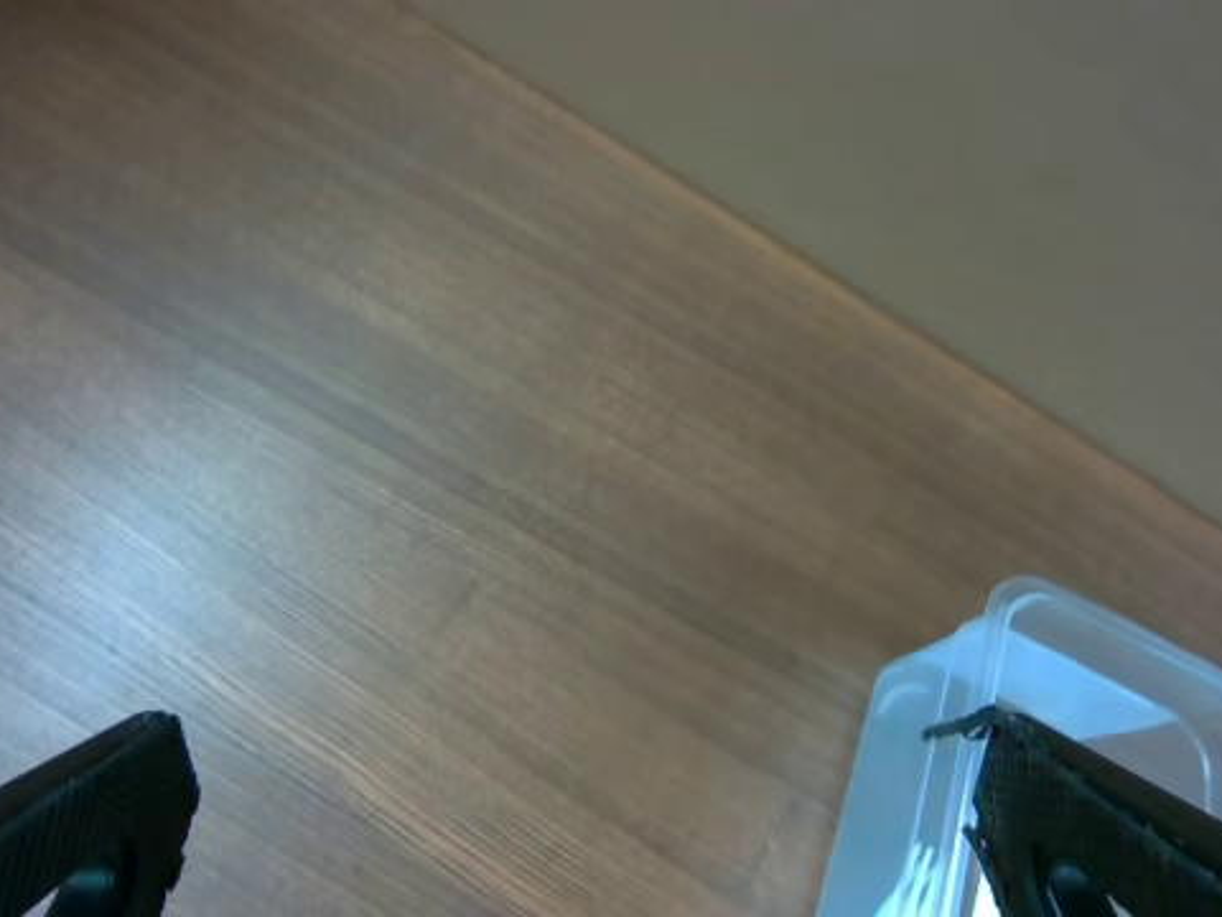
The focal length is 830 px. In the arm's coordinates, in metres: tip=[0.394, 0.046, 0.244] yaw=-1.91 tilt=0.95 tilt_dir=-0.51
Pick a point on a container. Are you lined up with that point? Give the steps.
Container: pixel (1055, 661)
Where the gripper would land if lowered straight down: (424, 843)
Gap right in the picture ~ 0.249 m
Gap up in the picture ~ 0.072 m
Picture right, in the arm's axes = (cos(yaw), sin(yaw)) = (cos(-1.91), sin(-1.91)) = (-0.333, -0.943)
Picture up, in the arm's axes = (-sin(yaw), cos(yaw)) = (0.943, -0.333)
Move = gap right * picture right + gap up * picture up = 0.249 * (-0.333, -0.943) + 0.072 * (0.943, -0.333) = (-0.015, -0.259) m
New position = tip + move = (0.394, 0.046) + (-0.015, -0.259) = (0.379, -0.213) m
Distance to move = sqrt((-0.015)**2 + (-0.259)**2) = 0.259 m
Lined up (within 0.02 m)? 0.259 >= 0.02, so no
